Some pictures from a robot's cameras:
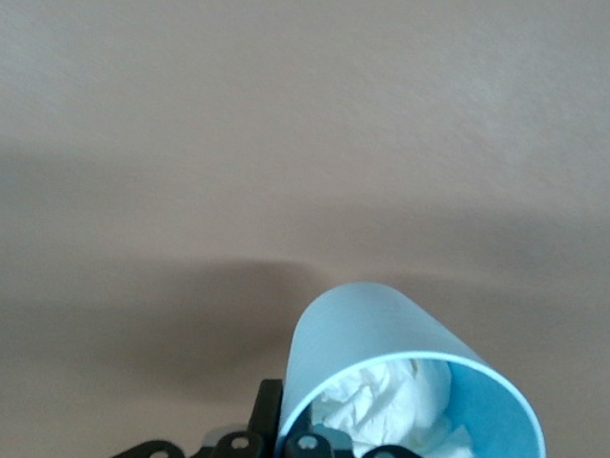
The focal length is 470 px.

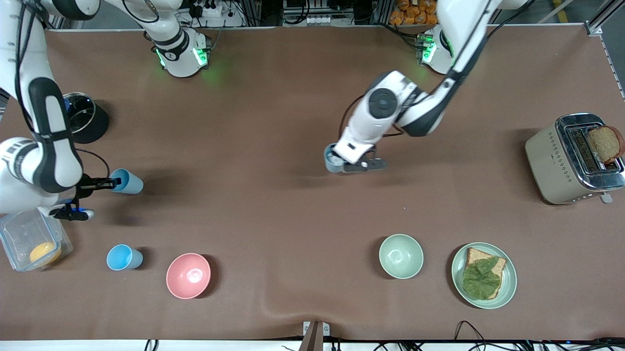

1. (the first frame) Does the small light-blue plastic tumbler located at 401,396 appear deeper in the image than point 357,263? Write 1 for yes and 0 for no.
0
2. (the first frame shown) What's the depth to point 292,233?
about 0.245 m
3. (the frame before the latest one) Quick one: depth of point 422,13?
about 0.231 m
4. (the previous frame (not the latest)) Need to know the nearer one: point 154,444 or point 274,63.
point 154,444
